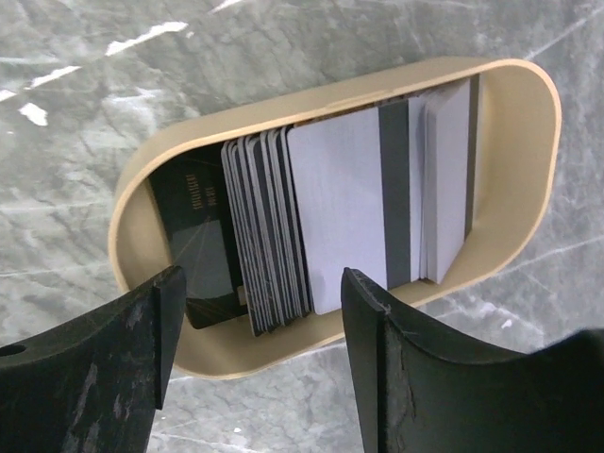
How far is the fingertip position from the tan tray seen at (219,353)? Roughly is fine. Reply in plain English.
Estimated at 5 cm.

